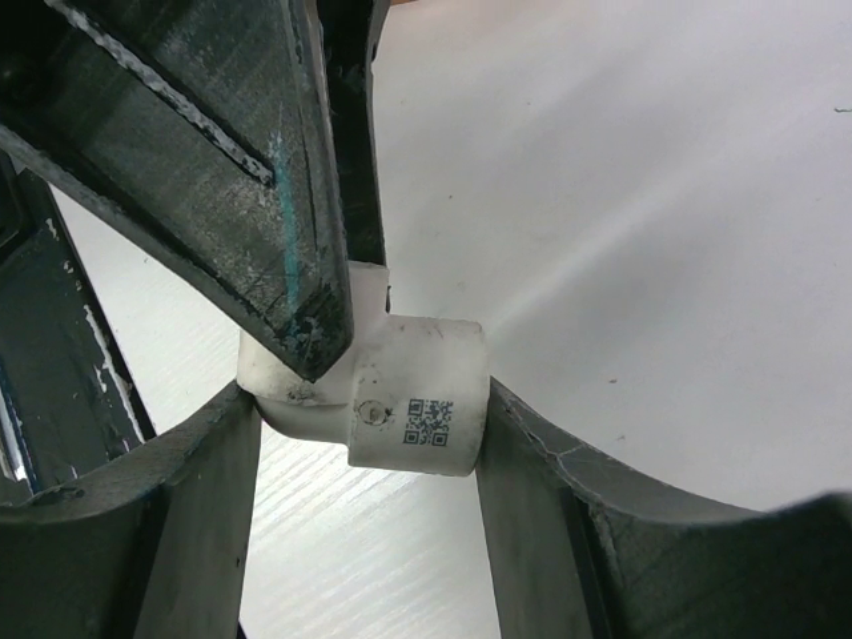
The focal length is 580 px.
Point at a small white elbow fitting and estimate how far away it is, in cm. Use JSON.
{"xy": [394, 405], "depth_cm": 12.2}
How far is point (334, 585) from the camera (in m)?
0.218
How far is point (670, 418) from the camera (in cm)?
20.1
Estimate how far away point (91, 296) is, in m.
0.301
